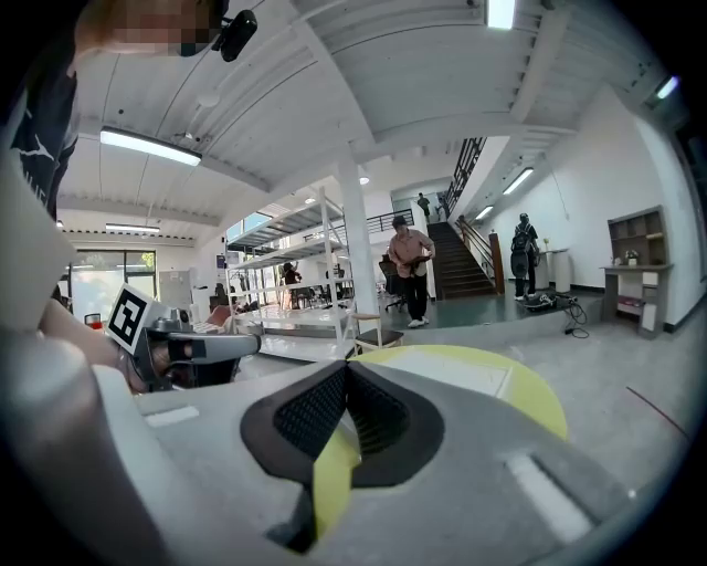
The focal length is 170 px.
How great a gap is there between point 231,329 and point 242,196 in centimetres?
275.8

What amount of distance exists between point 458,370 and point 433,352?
0.842 ft

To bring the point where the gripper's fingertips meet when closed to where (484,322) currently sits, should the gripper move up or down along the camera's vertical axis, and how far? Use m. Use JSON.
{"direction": "down", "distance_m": 0.457}

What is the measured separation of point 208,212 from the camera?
2.930 meters

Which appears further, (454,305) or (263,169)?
(454,305)

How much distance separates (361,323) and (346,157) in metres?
2.240

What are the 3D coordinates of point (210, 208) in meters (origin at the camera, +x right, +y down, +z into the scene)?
(-2.999, -1.519, 2.798)

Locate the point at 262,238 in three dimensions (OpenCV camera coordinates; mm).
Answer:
(-1426, -664, 2484)

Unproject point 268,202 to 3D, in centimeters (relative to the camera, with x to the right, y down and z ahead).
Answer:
(-145.7, -136.7, 266.5)

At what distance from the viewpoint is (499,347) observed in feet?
4.840

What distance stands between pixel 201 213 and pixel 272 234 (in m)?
2.321

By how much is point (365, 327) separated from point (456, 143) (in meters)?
8.117

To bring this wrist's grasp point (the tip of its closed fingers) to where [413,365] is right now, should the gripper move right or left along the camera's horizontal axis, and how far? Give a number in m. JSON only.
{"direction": "right", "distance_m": 0.145}

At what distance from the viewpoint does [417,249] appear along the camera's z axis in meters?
2.009

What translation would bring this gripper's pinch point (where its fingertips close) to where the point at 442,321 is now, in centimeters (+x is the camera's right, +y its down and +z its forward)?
(122.7, 50.4, 191.6)

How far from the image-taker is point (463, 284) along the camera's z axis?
3350 millimetres

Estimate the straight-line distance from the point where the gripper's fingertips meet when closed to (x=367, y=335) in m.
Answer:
1.624

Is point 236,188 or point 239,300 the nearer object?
point 236,188

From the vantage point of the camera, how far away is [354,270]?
202.8cm

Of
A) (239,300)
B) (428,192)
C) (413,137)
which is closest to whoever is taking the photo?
(413,137)

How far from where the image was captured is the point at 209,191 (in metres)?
2.274

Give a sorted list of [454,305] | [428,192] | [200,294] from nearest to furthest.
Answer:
[454,305] < [200,294] < [428,192]

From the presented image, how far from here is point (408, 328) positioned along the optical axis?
2021mm

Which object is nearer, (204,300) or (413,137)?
(413,137)

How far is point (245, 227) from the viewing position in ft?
20.128

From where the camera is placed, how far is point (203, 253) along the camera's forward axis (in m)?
4.278

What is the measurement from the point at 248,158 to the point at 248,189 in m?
0.867
